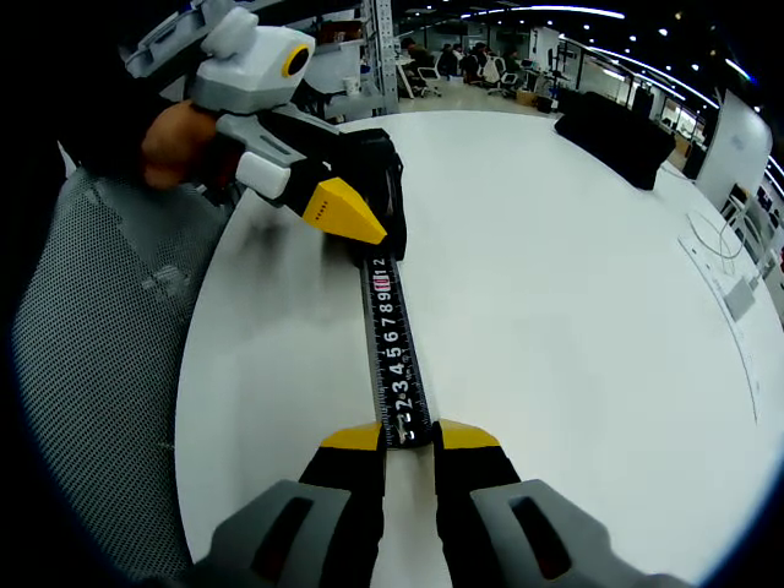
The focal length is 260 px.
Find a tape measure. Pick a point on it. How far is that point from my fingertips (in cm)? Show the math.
Where the fingertips would meet: at (409, 420), depth ≈ 12.5 cm
Tape measure: at (401, 403), depth ≈ 11.9 cm
Ahead = object depth − fingertip depth = 11.9 − 12.5 = -0.6 cm
Right of the fingertips ≈ -0.4 cm
Down from the fingertips ≈ -1.2 cm
Distance = √(ahead² + right² + down²) = √((-0.6)² + (-0.4)² + (-1.2)²) = 1.4 cm
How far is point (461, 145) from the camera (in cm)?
31.5
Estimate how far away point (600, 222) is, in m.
0.210
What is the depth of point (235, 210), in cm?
27.0
